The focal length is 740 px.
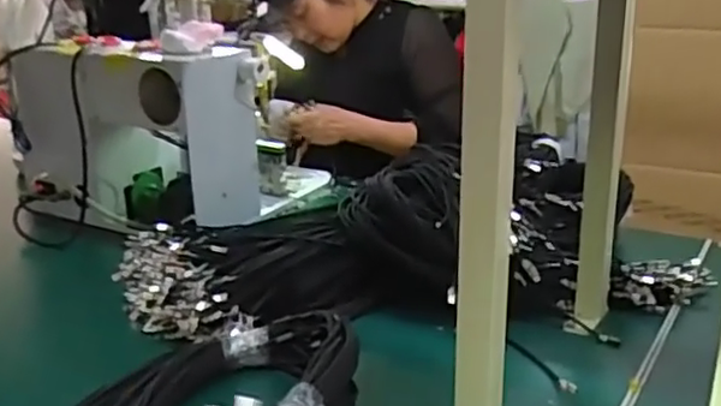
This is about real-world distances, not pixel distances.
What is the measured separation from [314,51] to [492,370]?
100.4 centimetres

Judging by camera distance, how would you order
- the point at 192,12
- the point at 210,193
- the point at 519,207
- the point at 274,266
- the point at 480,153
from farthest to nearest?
the point at 192,12
the point at 210,193
the point at 519,207
the point at 274,266
the point at 480,153

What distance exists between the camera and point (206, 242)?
0.93 metres

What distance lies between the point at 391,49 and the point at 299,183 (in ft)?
1.18

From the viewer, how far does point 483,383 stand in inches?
23.10

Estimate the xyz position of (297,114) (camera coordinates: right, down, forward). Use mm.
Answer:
(-119, -167, 1395)

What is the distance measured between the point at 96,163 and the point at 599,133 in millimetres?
761

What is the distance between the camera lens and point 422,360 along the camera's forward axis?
2.719 feet

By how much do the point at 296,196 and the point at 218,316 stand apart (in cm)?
48.9

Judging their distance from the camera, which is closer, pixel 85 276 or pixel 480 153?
pixel 480 153

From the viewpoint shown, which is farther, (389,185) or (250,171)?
(250,171)

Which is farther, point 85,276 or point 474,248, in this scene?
point 85,276

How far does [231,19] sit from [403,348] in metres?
0.78

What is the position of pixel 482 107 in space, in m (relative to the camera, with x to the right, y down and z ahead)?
(0.086, -0.067, 0.519)

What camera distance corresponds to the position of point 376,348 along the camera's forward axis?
2.801 ft

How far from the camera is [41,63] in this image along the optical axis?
3.803ft

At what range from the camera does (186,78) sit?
1022 mm

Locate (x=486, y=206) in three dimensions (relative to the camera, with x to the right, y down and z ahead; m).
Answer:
(0.091, 0.002, 0.535)

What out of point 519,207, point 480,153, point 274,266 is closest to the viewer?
point 480,153

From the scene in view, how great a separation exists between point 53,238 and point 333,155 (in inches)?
20.48

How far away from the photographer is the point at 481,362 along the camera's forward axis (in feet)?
1.91

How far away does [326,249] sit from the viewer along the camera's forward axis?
940 mm

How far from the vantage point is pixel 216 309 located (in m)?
0.82
